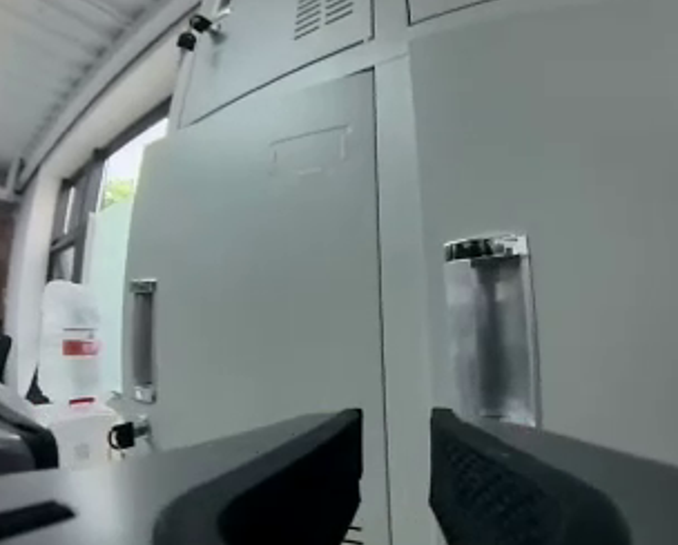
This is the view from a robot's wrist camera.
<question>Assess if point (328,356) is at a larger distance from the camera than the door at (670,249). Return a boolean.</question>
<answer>True</answer>
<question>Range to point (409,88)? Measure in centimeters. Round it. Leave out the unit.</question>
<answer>20</answer>
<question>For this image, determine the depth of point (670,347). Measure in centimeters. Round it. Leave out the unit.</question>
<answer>11</answer>
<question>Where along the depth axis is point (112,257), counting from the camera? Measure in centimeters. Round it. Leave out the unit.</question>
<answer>209</answer>
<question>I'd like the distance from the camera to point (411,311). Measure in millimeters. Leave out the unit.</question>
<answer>187</answer>
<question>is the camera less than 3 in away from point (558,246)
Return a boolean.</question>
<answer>False</answer>
